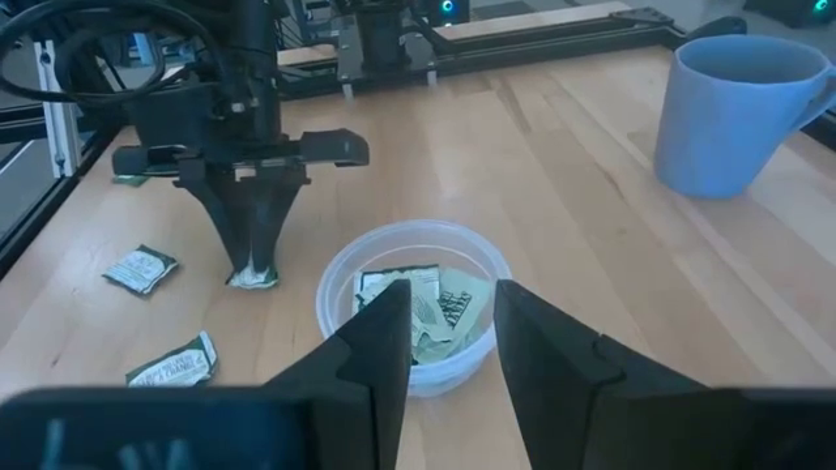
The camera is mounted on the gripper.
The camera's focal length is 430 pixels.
- gripper lateral delta to the cup located at 715,141: 20 centimetres right
- sideways offset of the green-and-white Stevia sachet located at 184,367 from fingertips: 16 centimetres left
- remaining fingertip advance to the cup located at 715,141: 21 centimetres
- gripper approach distance the green-and-white Stevia sachet located at 184,367: 12 centimetres
- the handle located at 817,109 side relative to gripper (left/right): right
- gripper line to the green-and-white Stevia sachet located at 184,367, vertical (wrist cam): 12 centimetres down
